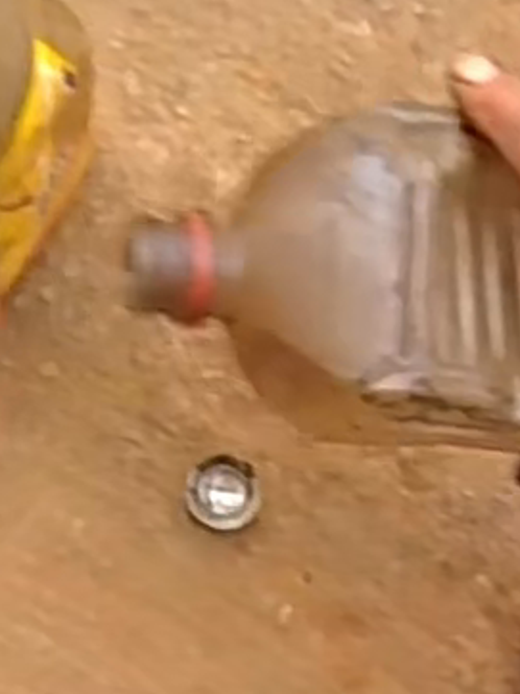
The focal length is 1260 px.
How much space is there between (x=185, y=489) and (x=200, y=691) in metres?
0.084

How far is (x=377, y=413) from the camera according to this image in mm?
335

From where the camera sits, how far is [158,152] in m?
0.537

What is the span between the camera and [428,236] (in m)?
0.337

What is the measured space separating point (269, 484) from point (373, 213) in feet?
0.710

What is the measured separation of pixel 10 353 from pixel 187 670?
15.1cm

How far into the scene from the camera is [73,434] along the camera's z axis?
0.523 meters

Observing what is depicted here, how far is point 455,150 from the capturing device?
34.5 centimetres

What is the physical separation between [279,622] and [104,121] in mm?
222

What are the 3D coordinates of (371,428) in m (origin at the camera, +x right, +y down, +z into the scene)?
(0.030, 0.022, 0.340)

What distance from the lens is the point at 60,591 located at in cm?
51.6

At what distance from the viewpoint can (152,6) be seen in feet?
1.784

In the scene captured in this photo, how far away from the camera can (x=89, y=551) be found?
518 millimetres

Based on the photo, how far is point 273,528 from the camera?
1.730 feet

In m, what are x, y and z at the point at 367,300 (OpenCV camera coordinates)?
(0.028, -0.012, 0.331)

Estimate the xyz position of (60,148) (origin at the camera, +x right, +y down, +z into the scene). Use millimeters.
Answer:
(-73, -72, 466)

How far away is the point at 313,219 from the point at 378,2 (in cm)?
24.9
